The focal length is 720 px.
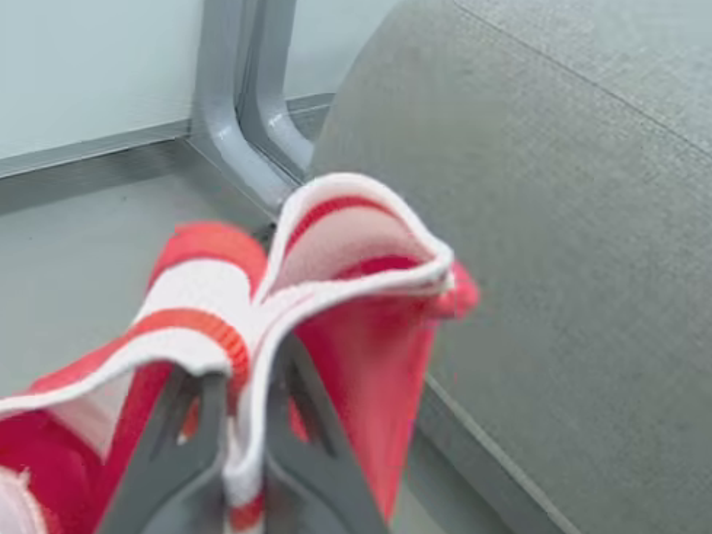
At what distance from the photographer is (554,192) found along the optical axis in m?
0.413

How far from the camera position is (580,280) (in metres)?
0.406

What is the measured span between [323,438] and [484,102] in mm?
378

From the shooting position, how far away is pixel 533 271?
16.71 inches

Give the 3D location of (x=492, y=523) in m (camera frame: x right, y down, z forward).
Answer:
(0.106, 0.200, 0.573)

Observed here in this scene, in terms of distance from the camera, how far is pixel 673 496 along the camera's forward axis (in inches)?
15.46

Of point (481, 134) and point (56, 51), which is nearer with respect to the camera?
point (481, 134)

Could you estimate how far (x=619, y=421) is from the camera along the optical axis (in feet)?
1.329

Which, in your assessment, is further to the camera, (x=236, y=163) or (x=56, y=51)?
(x=236, y=163)

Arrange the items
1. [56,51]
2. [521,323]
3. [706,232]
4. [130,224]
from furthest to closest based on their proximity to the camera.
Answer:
[130,224] > [56,51] > [521,323] > [706,232]

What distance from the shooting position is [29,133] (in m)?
0.616

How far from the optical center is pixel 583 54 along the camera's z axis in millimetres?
429

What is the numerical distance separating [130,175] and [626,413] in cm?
56.4

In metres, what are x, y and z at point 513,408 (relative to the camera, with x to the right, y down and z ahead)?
(0.094, 0.087, 0.455)

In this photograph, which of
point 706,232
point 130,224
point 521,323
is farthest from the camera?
point 130,224

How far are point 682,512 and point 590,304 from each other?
115 mm

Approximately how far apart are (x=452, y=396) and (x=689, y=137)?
0.206 meters

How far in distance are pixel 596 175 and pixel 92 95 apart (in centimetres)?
44.6

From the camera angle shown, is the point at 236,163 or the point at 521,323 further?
the point at 236,163

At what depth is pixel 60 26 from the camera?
22.64 inches

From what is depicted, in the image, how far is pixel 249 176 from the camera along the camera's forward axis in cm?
70.5

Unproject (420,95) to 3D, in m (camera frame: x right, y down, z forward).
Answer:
(0.038, -0.106, 0.469)

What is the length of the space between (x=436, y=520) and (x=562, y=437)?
0.168m
